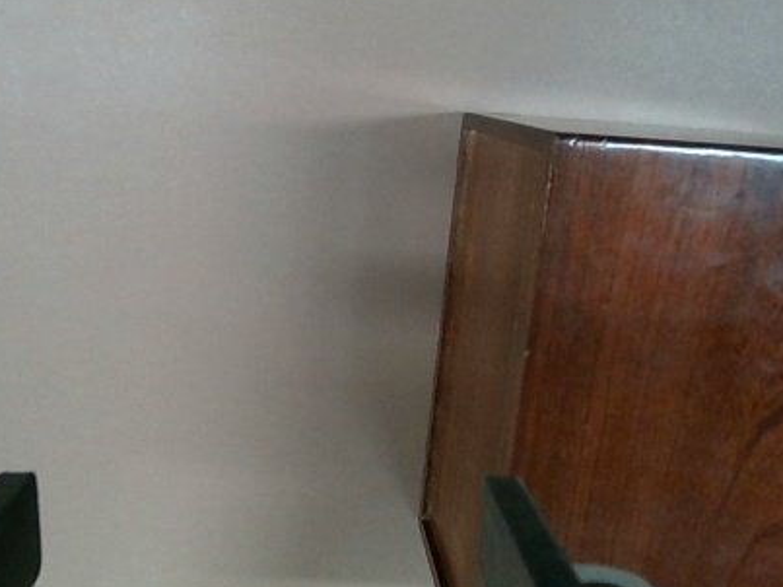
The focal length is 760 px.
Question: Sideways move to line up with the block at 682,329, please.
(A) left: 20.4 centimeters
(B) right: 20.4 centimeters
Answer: (B) right: 20.4 centimeters

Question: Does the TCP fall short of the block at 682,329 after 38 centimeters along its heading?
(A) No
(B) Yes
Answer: (A) No

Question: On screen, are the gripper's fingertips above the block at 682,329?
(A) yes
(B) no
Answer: (B) no

